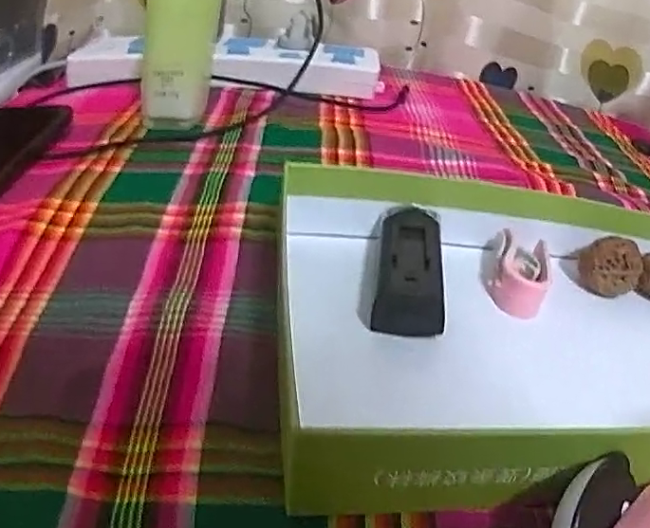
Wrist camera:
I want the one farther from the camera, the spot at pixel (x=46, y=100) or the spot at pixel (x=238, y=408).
The spot at pixel (x=46, y=100).
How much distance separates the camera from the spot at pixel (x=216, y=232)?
~26 centimetres.
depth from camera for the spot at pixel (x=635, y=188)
~39 centimetres.
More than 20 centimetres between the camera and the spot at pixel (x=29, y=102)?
Yes.
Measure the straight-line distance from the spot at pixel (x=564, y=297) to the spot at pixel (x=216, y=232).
~16 centimetres.
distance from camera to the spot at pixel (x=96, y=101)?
~41 centimetres.
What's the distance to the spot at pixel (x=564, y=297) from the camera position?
~25 centimetres.
